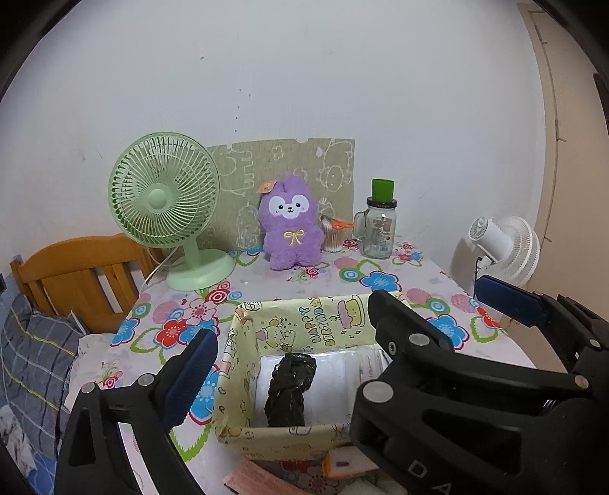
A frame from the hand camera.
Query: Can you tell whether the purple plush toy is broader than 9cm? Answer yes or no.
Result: yes
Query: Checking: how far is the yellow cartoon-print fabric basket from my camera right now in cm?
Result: 26.8
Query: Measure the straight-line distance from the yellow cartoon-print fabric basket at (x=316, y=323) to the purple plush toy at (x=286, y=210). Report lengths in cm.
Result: 30.9
